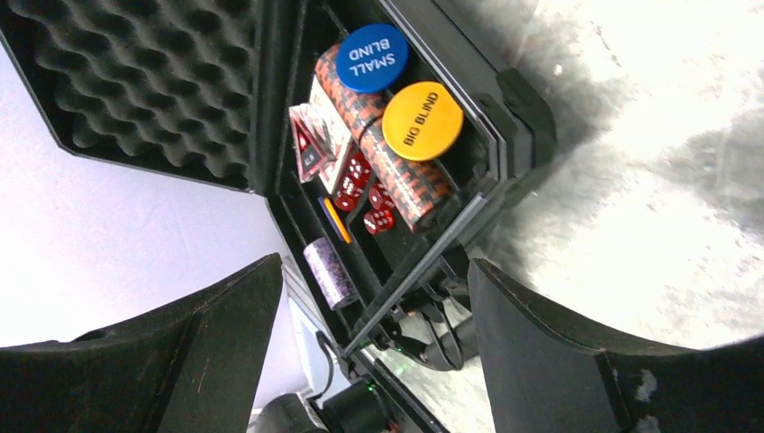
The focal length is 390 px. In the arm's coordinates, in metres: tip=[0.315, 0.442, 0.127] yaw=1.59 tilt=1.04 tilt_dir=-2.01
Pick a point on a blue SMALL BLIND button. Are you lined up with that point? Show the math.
Blue SMALL BLIND button: pixel (372, 58)
Where the gripper would land, going straight down: (554, 198)
Offset right in the picture ≈ -0.122 m
Offset up in the picture ≈ 0.060 m
Picture right, in the arm's axes = (cos(yaw), sin(yaw)) = (cos(1.59), sin(1.59)) = (-0.019, 1.000)
Picture up, in the arm's axes = (-sin(yaw), cos(yaw)) = (-1.000, -0.019)
Move = offset right * picture right + offset up * picture up = -0.122 * (-0.019, 1.000) + 0.060 * (-1.000, -0.019) = (-0.058, -0.123) m
Target = tip + move = (0.315, 0.442) + (-0.058, -0.123) = (0.257, 0.319) m
Length of the move = sqrt((-0.058)^2 + (-0.123)^2) = 0.136 m
Lined up (within 0.02 m)? 0.136 >= 0.02, so no
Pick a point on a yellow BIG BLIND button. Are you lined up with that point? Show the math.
Yellow BIG BLIND button: pixel (422, 119)
Where the gripper would land, going straight down: (554, 198)
Offset right in the picture ≈ -0.072 m
Offset up in the picture ≈ 0.030 m
Picture right, in the arm's axes = (cos(yaw), sin(yaw)) = (cos(1.59), sin(1.59)) = (-0.019, 1.000)
Picture up, in the arm's axes = (-sin(yaw), cos(yaw)) = (-1.000, -0.019)
Move = offset right * picture right + offset up * picture up = -0.072 * (-0.019, 1.000) + 0.030 * (-1.000, -0.019) = (-0.029, -0.073) m
Target = tip + move = (0.315, 0.442) + (-0.029, -0.073) = (0.286, 0.369) m
Length of the move = sqrt((-0.029)^2 + (-0.073)^2) = 0.079 m
Lined up (within 0.02 m)? 0.079 >= 0.02, so no
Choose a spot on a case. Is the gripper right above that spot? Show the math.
Case: pixel (166, 80)
Where the gripper would land, going straight down: (554, 198)
Offset right in the picture ≈ -0.326 m
Offset up in the picture ≈ 0.031 m
Picture right, in the arm's axes = (cos(yaw), sin(yaw)) = (cos(1.59), sin(1.59)) = (-0.019, 1.000)
Picture up, in the arm's axes = (-sin(yaw), cos(yaw)) = (-1.000, -0.019)
Move = offset right * picture right + offset up * picture up = -0.326 * (-0.019, 1.000) + 0.031 * (-1.000, -0.019) = (-0.025, -0.327) m
Target = tip + move = (0.315, 0.442) + (-0.025, -0.327) = (0.290, 0.115) m
Length of the move = sqrt((-0.025)^2 + (-0.327)^2) = 0.328 m
Lined up (within 0.02 m)? 0.328 >= 0.02, so no
